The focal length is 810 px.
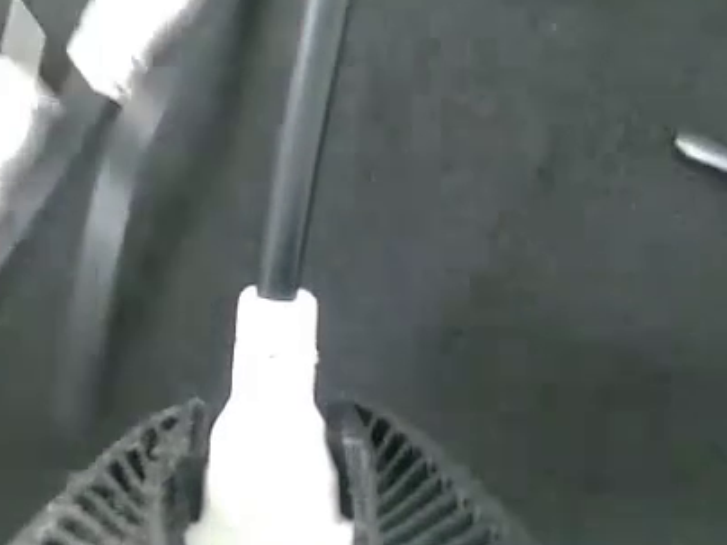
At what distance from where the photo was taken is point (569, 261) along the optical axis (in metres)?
0.17

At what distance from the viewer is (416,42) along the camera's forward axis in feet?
0.58

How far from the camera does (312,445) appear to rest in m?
0.12

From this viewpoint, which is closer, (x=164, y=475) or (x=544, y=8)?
(x=164, y=475)

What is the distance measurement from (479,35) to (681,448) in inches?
3.67

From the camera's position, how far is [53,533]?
9.3 cm

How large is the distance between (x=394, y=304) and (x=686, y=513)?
7.0 centimetres

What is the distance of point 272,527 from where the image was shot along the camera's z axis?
0.370 feet

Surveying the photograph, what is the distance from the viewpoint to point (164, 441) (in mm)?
112

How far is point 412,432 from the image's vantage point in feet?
0.38

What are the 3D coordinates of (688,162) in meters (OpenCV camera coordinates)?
(0.065, -0.022, 0.170)

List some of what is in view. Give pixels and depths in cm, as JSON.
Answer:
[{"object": "white two-prong plug", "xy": [272, 488], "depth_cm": 11.4}]

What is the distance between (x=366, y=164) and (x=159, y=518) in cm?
9.6

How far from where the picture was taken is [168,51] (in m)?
0.18

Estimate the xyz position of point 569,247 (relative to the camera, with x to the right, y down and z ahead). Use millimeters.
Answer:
(42, -5, 169)

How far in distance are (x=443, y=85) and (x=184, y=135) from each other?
56 mm

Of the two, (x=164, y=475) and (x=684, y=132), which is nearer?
(x=164, y=475)
